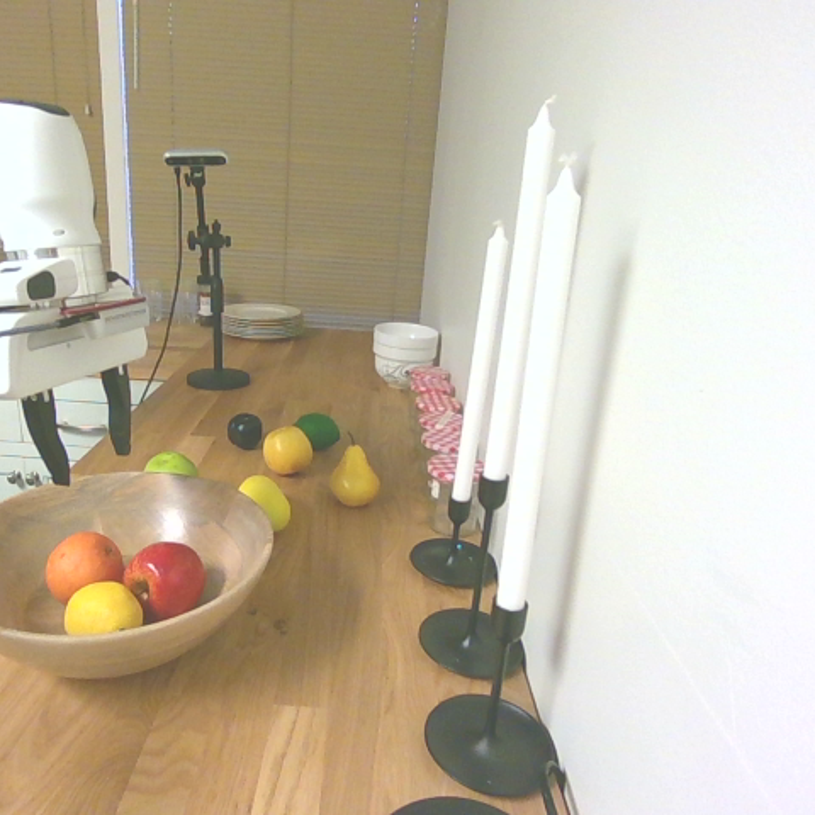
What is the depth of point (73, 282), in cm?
59.9
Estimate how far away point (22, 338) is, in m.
0.58
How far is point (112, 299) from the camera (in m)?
0.68
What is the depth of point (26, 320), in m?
0.57
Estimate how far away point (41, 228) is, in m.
0.59
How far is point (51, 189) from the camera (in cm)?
57.9
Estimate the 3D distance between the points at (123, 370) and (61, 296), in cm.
13.0
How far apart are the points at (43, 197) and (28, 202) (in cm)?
1.4
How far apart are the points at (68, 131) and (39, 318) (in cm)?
16.7
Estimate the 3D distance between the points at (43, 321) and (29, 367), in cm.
4.4
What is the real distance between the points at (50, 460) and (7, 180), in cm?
25.5
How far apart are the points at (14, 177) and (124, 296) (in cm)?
15.9
